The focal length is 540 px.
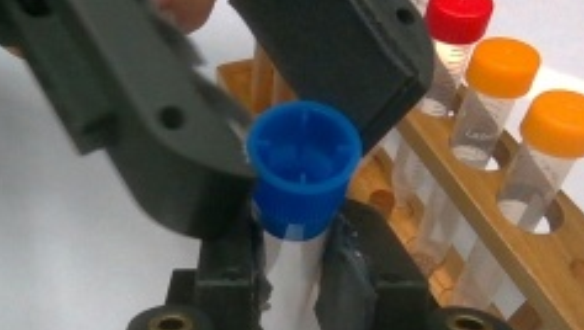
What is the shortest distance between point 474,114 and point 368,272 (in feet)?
0.44

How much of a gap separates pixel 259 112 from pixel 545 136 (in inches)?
6.91

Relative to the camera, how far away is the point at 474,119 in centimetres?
19.8

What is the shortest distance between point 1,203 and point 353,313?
252mm

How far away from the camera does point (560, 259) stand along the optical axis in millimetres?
180

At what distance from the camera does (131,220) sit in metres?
0.27

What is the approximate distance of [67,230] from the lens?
26.5cm

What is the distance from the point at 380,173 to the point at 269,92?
75 mm

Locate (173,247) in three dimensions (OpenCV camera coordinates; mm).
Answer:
(-60, 42, 263)

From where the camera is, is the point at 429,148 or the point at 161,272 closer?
the point at 429,148

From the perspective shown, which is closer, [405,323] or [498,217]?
[405,323]

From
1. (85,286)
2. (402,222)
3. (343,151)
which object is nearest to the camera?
(343,151)

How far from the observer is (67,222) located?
0.876 feet

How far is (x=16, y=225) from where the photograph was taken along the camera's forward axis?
263 millimetres

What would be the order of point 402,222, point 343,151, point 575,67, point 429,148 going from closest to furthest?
point 343,151 → point 429,148 → point 402,222 → point 575,67

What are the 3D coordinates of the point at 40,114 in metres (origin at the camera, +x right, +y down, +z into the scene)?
(-0.154, -0.031, 0.318)

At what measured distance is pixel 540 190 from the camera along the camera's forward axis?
182 mm

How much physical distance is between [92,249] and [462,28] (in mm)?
192

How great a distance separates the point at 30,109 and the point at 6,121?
0.02 meters

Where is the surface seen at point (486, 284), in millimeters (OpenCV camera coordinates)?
(77, 48, 220)

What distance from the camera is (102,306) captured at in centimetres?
23.8

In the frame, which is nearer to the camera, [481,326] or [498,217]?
[481,326]

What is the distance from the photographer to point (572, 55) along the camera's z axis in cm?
41.5
